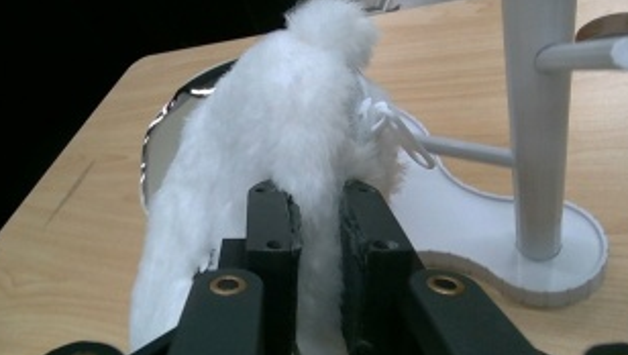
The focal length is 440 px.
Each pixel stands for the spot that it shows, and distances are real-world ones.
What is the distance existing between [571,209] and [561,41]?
0.129 meters

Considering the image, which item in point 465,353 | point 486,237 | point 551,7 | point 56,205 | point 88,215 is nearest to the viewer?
point 465,353

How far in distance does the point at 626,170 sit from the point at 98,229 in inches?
15.69

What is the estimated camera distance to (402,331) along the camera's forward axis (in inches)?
3.03

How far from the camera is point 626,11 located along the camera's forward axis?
34.7 centimetres

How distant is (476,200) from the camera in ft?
0.874

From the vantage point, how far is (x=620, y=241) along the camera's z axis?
0.238 metres

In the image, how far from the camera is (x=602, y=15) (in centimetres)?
35.3

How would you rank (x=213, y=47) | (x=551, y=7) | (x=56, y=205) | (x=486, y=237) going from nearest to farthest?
1. (x=551, y=7)
2. (x=486, y=237)
3. (x=56, y=205)
4. (x=213, y=47)

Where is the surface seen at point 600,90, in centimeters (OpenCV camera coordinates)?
(18.5, -5.6, 30.6)

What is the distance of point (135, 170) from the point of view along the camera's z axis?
1.427ft

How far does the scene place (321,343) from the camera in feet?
0.301

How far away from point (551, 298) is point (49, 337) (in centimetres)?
34.3

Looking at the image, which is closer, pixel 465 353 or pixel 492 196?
pixel 465 353

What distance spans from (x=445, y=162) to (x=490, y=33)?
0.476 ft

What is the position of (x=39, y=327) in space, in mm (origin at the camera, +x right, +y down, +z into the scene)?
(-222, 121, 335)

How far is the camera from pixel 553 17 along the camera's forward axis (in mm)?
138

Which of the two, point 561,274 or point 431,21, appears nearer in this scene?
point 561,274

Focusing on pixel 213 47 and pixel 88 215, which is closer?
pixel 88 215

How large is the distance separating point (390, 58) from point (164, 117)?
0.225m

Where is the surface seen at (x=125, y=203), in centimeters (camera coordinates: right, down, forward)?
(-17.9, 2.4, 40.6)

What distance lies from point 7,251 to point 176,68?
289 millimetres

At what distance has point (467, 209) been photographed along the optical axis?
264 mm
